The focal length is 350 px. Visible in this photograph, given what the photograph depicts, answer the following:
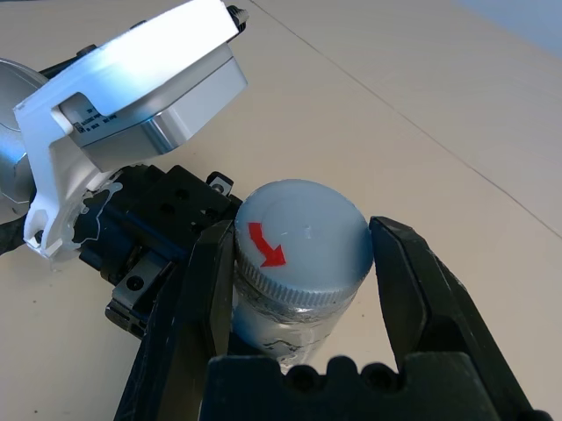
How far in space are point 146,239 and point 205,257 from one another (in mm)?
60

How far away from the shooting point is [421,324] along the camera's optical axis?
0.271 ft

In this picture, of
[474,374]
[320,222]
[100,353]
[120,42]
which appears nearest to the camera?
[474,374]

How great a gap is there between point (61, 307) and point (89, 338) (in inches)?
1.27

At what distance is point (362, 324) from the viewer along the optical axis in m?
0.282

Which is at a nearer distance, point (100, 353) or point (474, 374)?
point (474, 374)

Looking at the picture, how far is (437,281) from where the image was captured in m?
0.089

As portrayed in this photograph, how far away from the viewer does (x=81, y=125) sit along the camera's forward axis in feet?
0.341

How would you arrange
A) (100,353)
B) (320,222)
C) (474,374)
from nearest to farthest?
1. (474,374)
2. (320,222)
3. (100,353)

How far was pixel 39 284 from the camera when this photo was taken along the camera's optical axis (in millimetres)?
254

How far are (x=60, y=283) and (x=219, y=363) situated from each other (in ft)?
0.813

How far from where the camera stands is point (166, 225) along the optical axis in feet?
0.482

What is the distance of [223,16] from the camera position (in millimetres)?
98

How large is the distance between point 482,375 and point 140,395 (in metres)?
0.065

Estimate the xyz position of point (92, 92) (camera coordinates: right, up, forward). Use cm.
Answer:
(-4.7, 3.1, 8.9)

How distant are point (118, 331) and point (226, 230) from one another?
17.7 cm

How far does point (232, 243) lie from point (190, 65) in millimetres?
59

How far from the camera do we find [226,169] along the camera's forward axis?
0.367 m

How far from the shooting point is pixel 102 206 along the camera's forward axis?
145 millimetres

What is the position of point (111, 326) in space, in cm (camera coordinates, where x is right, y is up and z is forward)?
(-11.6, -8.2, 24.4)

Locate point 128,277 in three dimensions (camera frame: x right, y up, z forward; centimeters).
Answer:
(-5.9, -2.7, 13.9)

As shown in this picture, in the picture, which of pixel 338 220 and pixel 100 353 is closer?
pixel 338 220

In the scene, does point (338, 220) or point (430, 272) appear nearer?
point (430, 272)
